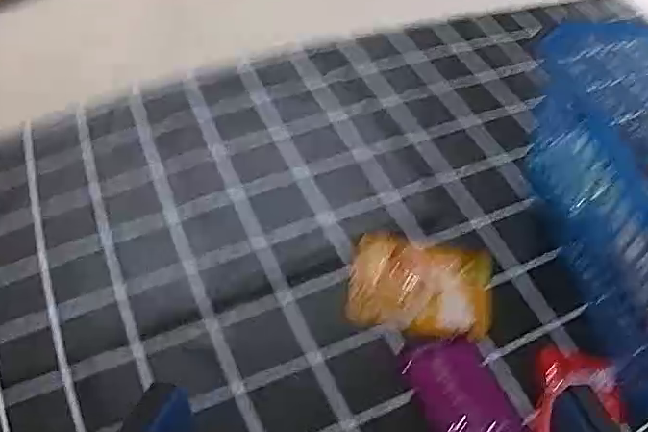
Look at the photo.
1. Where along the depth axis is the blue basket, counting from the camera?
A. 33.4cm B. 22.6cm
A.
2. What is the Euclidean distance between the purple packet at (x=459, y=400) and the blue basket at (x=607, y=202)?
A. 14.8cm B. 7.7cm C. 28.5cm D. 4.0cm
A.
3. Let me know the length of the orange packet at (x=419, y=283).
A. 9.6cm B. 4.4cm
A.
